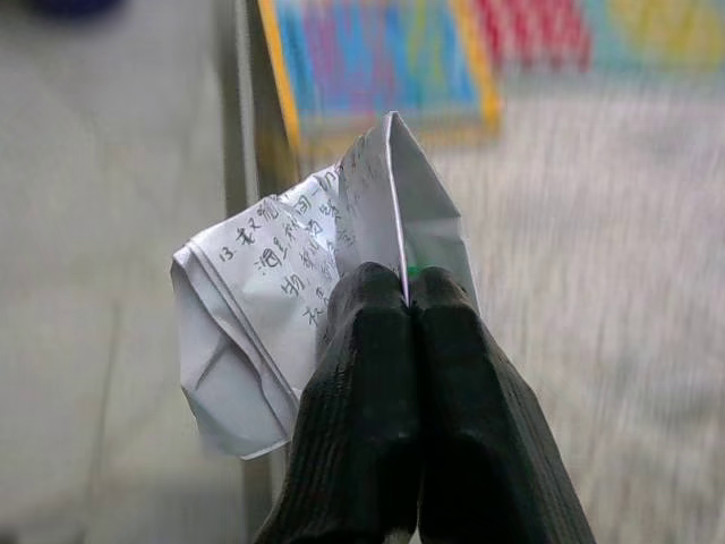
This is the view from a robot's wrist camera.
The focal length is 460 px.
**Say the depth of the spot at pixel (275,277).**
119 millimetres

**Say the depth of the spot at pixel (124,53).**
871 millimetres

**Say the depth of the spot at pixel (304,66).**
377 millimetres

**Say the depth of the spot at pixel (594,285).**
374 millimetres

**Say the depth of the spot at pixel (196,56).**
895 millimetres

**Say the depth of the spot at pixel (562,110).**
432 millimetres

